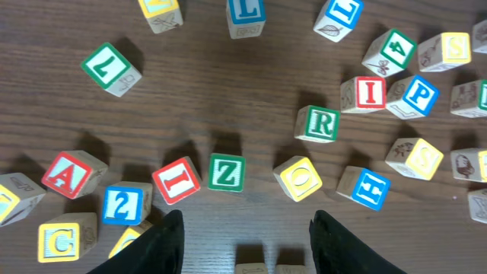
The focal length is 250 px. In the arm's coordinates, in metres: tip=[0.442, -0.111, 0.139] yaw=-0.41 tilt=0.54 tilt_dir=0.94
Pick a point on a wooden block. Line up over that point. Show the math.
Wooden block: at (68, 233)
Spot straight below the gripper: (225, 186)
Gap right in the image ≈ -0.122 m
Gap up in the image ≈ -0.037 m
Image right, in the arm's axes = (cos(yaw), sin(yaw)) = (cos(-0.41), sin(-0.41)) = (0.917, -0.399)
Image up, in the arm's axes = (-sin(yaw), cos(yaw)) = (0.399, 0.917)
Move = gap right × image right + gap up × image up = -0.122 × (0.917, -0.399) + (-0.037) × (0.399, 0.917) = (-0.127, 0.015) m
Goal = tip + move = (0.442, -0.111) + (-0.127, 0.015) = (0.315, -0.096) m
Distance to move = √((-0.127)² + 0.015²) = 0.128 m
Lined up already (within 0.02 m)? 0.128 ≥ 0.02, so no
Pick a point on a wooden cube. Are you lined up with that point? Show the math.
Wooden cube: at (415, 158)
Spot straight below the gripper: (225, 186)
Gap right in the image ≈ 0.176 m
Gap up in the image ≈ 0.024 m
Image right, in the arm's axes = (cos(yaw), sin(yaw)) = (cos(-0.41), sin(-0.41)) = (0.917, -0.399)
Image up, in the arm's axes = (-sin(yaw), cos(yaw)) = (0.399, 0.917)
Move = gap right × image right + gap up × image up = 0.176 × (0.917, -0.399) + 0.024 × (0.399, 0.917) = (0.171, -0.048) m
Goal = tip + move = (0.442, -0.111) + (0.171, -0.048) = (0.613, -0.159) m
Distance to move = √(0.171² + (-0.048)²) = 0.178 m
Lined up (within 0.02 m)? 0.178 ≥ 0.02, so no
